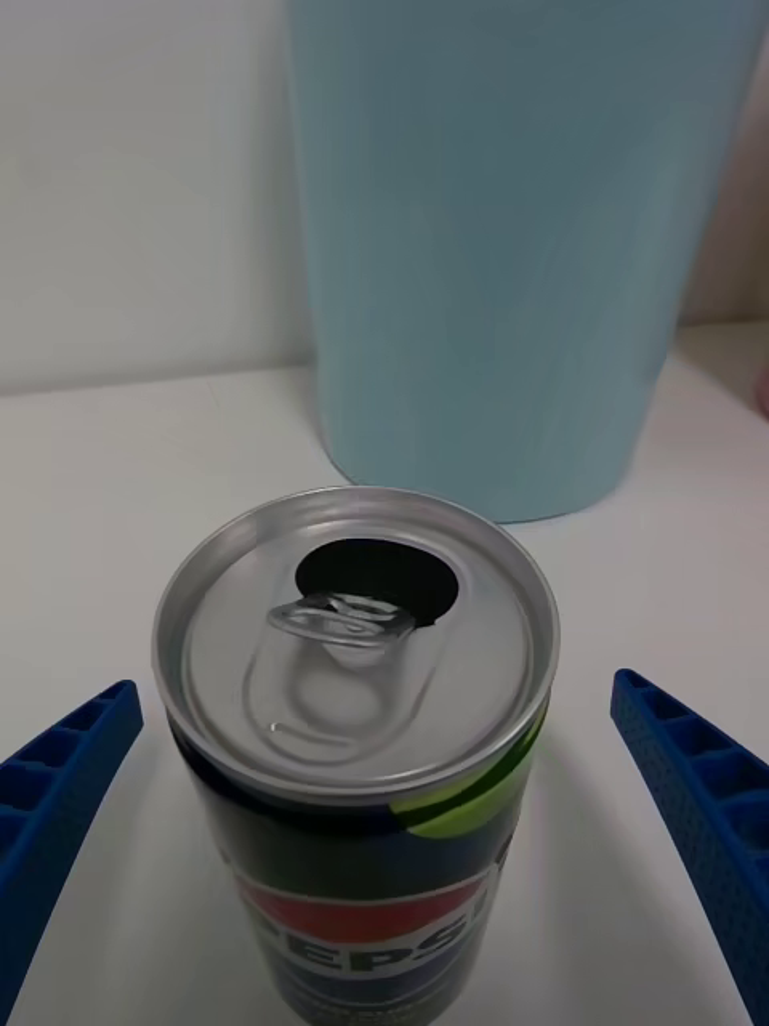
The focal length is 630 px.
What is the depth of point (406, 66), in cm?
16.9
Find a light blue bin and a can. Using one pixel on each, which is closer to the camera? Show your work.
Light blue bin: at (500, 254), depth ~ 19.3 cm
Can: at (361, 725), depth ~ 7.2 cm
Compare the depths: 7.2 < 19.3
Closer: can
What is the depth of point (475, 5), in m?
0.16
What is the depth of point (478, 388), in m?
0.22
